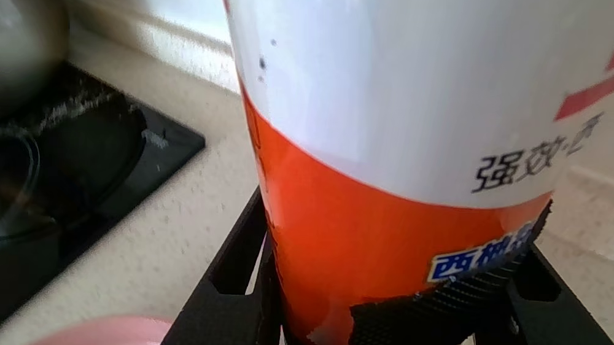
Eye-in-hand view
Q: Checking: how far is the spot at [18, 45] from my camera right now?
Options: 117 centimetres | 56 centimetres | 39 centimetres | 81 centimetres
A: 39 centimetres
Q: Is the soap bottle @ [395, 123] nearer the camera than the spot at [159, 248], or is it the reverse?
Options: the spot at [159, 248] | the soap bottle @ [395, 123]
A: the soap bottle @ [395, 123]
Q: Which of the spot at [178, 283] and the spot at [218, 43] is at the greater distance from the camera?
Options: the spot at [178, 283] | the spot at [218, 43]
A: the spot at [218, 43]
